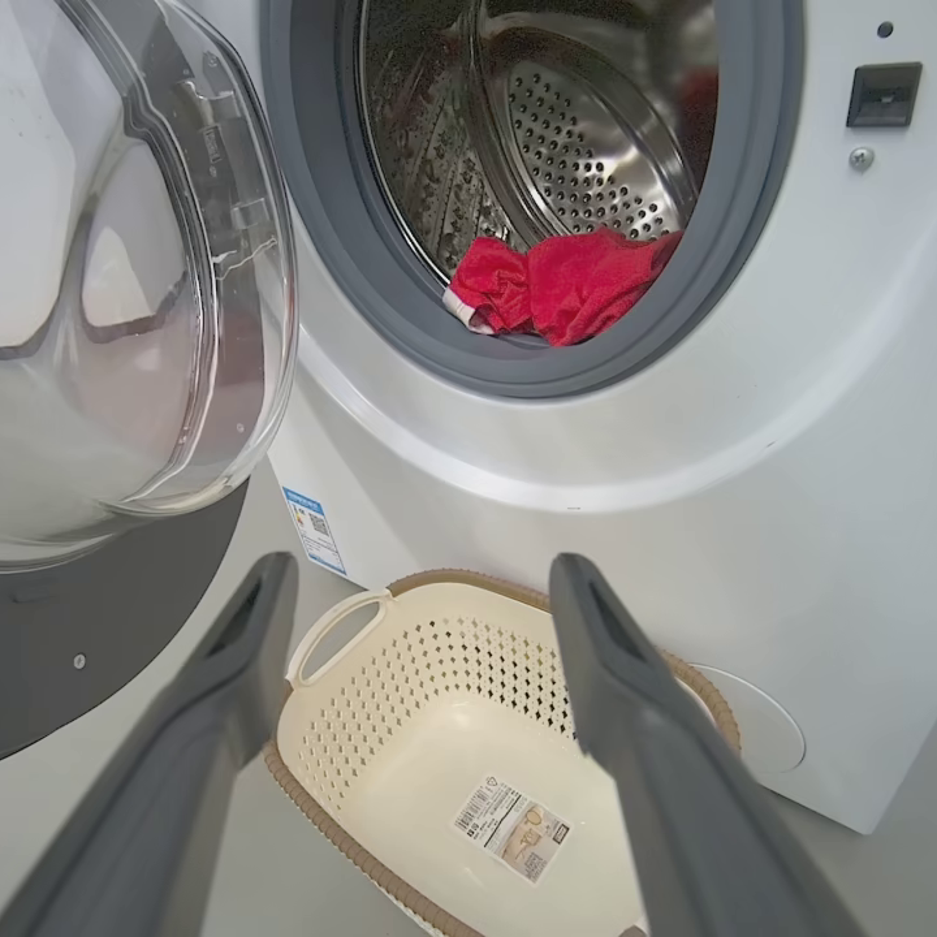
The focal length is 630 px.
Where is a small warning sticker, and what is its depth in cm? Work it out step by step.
Position in the image: (504, 821)
Opposite edges: (468, 797), (553, 855)
Size in the image = sqrt((553 - 468)**2 + (855 - 797)**2) = 103 px
Real size ~ 8.0 cm
Distance from the camera = focal length * real size / size in the image = 630 * 8.0 / 103 = 48.9 cm
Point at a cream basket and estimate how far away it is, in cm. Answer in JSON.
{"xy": [423, 720], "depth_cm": 60.9}
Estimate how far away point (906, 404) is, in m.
0.271
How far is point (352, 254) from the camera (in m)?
0.479
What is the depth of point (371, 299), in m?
0.484
